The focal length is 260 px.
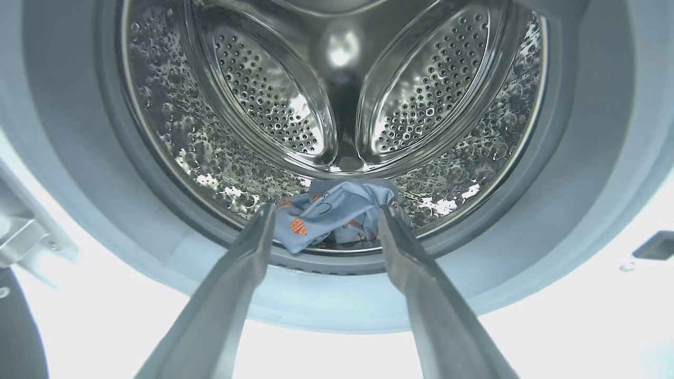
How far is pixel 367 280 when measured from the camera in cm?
24.3

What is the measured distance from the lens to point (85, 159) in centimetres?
16.8

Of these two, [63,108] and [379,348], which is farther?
[379,348]

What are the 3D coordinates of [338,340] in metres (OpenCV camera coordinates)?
(0.004, 0.149, 0.242)

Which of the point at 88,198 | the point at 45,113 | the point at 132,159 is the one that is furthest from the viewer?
the point at 132,159

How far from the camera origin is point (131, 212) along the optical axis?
202 mm

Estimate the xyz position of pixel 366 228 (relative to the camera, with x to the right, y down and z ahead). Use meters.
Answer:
(0.033, 0.047, 0.268)

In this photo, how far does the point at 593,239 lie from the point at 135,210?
30.3 centimetres

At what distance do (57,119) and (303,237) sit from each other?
181mm

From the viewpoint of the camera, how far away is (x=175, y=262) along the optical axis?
216 millimetres

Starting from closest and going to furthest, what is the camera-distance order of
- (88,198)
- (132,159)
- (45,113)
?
(45,113) → (88,198) → (132,159)

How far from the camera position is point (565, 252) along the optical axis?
0.131 metres

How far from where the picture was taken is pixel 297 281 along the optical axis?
25.2 centimetres

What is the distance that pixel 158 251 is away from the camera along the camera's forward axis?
210mm

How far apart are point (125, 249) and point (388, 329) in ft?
0.695

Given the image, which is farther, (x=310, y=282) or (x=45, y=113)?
(x=310, y=282)

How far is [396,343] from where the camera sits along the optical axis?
0.237 metres

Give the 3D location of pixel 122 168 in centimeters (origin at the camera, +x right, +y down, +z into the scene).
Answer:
(-16.9, -1.2, 20.3)

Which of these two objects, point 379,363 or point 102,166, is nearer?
point 102,166

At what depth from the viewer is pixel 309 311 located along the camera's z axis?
9.03 inches

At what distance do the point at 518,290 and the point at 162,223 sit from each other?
27.5 cm

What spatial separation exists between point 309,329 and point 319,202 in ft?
0.371

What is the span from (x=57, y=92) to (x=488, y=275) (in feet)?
0.927
